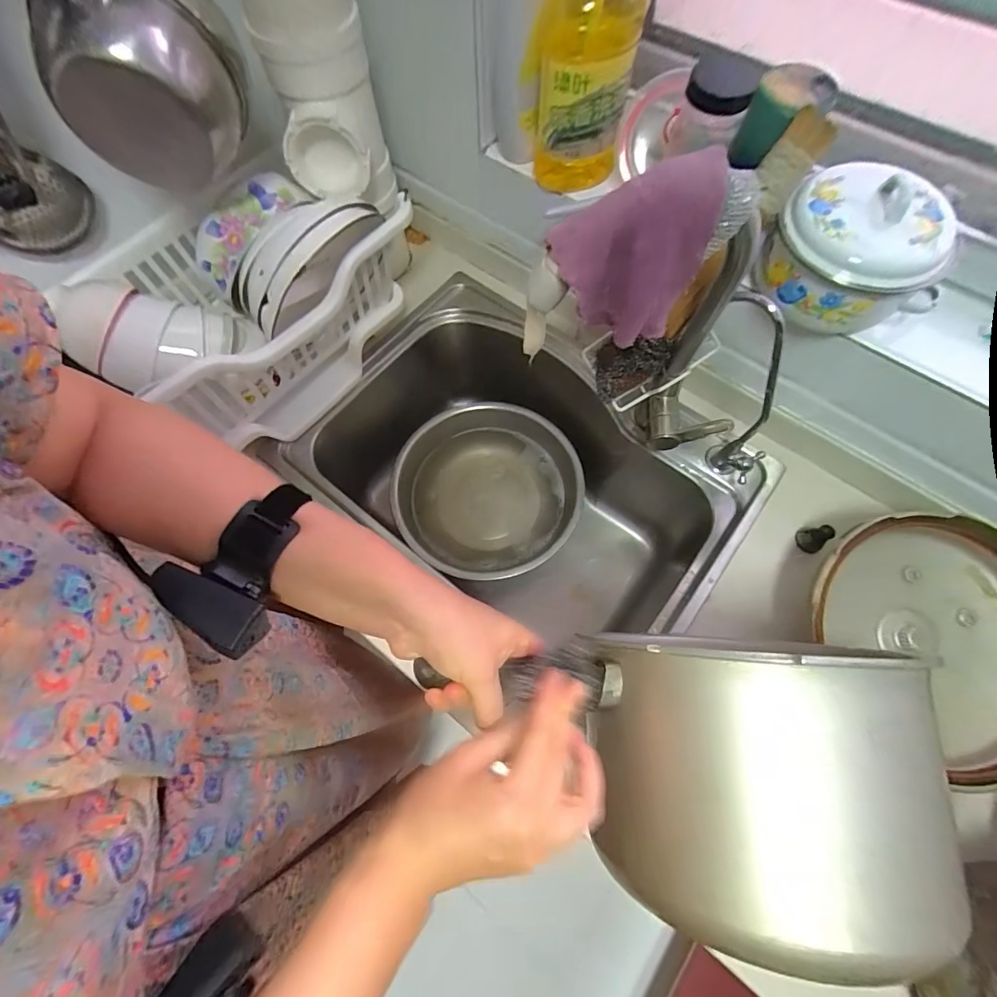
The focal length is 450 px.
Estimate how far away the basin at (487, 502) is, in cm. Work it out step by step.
Edges: (390, 491), (584, 491)
Physical size ≈ 33.8 cm
Size in pixels = 584 - 390 = 194 px
Distance = focal length * physical size / size in pixels = 450 * 33.8 / 194 = 78.4 cm
